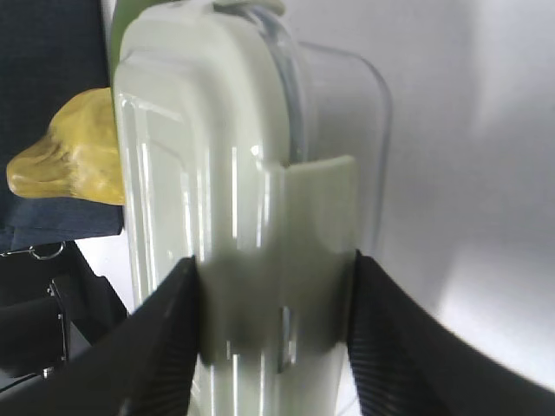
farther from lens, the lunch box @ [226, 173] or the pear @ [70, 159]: The pear.
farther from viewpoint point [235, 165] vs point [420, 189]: Point [420, 189].
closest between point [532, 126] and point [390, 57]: Point [532, 126].
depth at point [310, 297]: 92 millimetres.
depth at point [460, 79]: 114 millimetres.
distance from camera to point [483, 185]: 114 millimetres.
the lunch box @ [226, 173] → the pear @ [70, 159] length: 192 millimetres.
